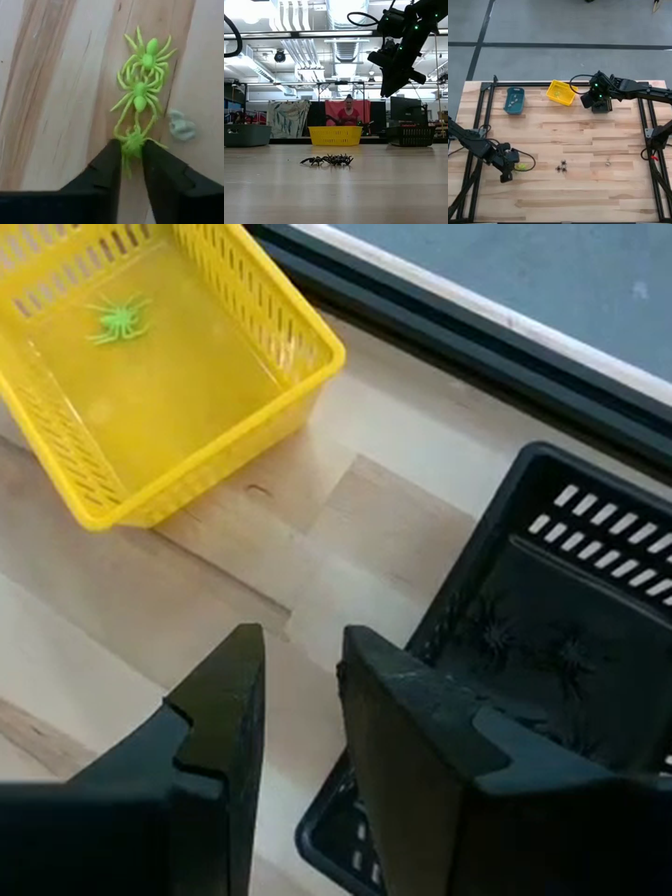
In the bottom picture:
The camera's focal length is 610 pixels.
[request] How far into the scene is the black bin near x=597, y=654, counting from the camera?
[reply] 24.8 centimeters.
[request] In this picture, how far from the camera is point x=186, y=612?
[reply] 25.4 centimeters.
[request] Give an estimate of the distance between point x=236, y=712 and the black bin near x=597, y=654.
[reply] 20.9 centimeters.
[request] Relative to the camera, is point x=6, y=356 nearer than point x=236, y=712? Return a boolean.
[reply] False
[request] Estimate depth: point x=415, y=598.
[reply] 25.5 centimeters.
